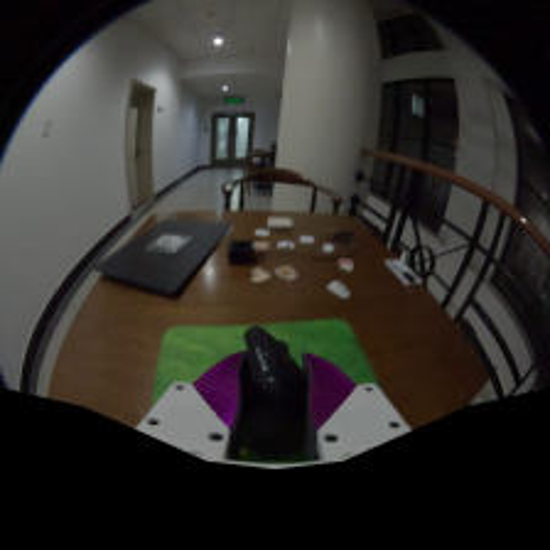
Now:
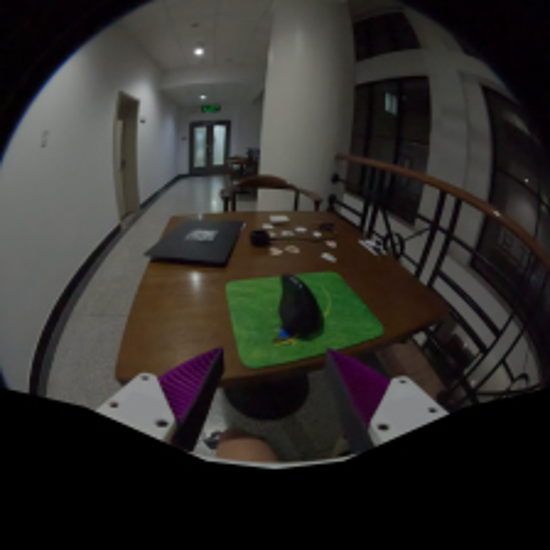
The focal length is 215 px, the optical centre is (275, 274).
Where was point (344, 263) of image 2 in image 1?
[361, 303]
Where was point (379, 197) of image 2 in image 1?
[407, 202]
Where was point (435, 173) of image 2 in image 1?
[463, 180]
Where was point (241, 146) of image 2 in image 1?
[265, 139]
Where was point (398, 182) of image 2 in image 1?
[424, 187]
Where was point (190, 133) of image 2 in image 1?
[212, 124]
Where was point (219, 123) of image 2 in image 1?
[243, 116]
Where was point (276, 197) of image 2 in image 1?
[292, 194]
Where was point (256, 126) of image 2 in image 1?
[280, 120]
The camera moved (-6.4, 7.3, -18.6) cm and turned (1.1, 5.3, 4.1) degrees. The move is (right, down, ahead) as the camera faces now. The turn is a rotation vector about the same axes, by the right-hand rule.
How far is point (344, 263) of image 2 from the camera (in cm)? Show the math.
Match in image 1: (361, 303)
Lens distortion: too large to triangulate
Depth by eye ≈ 54.5 cm
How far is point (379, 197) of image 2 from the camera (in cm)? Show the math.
Match in image 1: (407, 202)
Lens distortion: too large to triangulate
Depth by eye ≈ 118.5 cm
